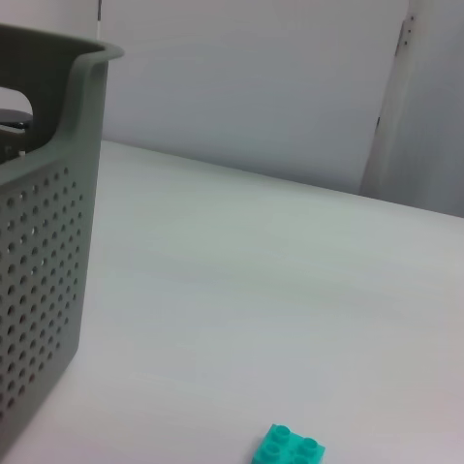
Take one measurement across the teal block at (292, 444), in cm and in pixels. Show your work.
Actual span ≈ 3.3 cm
Endpoints: (259, 444), (319, 444)
Span in pixels = 319 - 259 = 60 px
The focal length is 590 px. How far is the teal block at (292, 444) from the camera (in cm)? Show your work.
Distance = focal length · actual span / span in pixels = 590 · 3.3 / 60 = 32.5 cm
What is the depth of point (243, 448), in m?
0.328
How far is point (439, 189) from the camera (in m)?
0.812
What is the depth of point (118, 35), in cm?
81.8
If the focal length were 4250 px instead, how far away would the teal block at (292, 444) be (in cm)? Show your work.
Distance = focal length · actual span / span in pixels = 4250 · 3.3 / 60 = 233.8 cm
